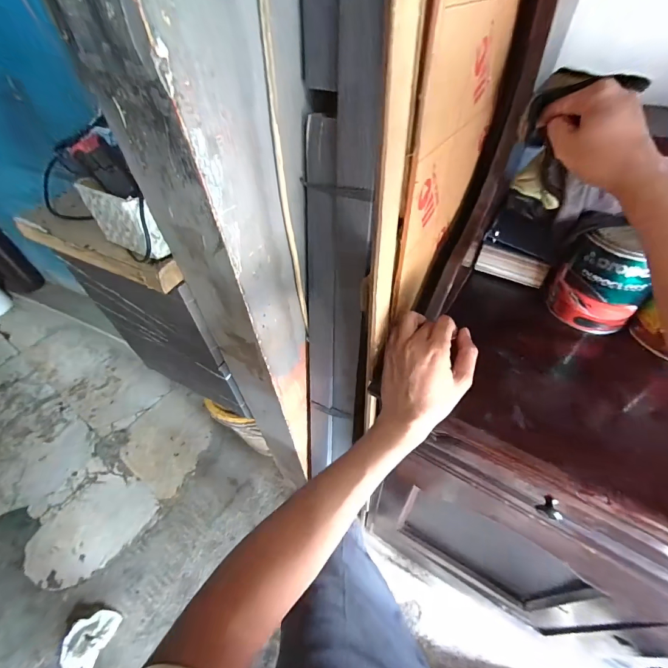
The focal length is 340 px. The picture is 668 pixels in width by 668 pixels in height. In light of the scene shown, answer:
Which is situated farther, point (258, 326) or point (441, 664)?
point (441, 664)

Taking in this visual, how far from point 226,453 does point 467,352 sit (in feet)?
3.49

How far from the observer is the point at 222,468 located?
1.21m

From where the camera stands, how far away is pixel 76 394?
141.1cm

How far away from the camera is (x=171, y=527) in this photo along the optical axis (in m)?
1.07

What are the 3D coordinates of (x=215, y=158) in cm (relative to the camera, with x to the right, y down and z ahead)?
(-11.4, -16.9, 33.0)

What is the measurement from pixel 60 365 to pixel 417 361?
1.84 metres

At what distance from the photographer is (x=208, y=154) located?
321 millimetres

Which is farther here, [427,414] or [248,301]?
[248,301]

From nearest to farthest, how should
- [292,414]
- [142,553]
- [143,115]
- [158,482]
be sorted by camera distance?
[143,115], [292,414], [142,553], [158,482]

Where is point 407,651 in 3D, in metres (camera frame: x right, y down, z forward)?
(0.108, 0.468, 0.506)

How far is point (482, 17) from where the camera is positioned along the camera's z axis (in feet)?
1.00

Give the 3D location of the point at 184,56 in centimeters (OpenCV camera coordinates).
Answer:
(-11.8, -21.9, 27.0)

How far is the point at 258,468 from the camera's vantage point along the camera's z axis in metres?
1.21

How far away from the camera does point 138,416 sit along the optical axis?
1.34m

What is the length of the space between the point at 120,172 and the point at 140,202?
0.08m

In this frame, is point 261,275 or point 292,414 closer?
point 261,275

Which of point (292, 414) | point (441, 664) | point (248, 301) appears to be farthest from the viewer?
point (441, 664)

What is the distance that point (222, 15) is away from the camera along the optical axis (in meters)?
0.28

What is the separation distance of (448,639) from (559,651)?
0.830 feet

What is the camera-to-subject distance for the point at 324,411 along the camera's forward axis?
69.8 cm

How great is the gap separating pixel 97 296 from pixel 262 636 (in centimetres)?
67.9

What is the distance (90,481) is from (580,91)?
1568mm
